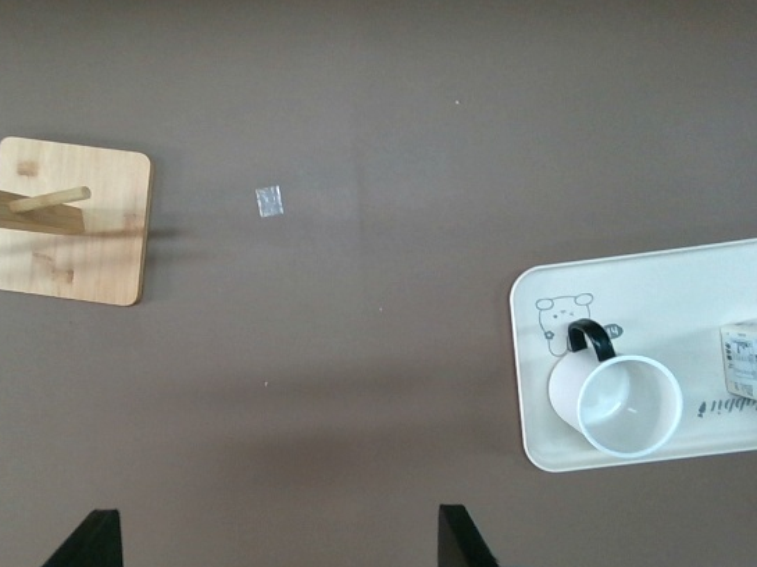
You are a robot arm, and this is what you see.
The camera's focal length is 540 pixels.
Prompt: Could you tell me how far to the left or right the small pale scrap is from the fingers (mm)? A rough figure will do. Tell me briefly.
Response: Around 42 mm left.

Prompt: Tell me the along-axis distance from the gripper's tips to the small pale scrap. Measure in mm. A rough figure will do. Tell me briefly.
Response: 410 mm.

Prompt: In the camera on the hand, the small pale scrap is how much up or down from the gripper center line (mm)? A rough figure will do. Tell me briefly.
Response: A correction of 152 mm up.

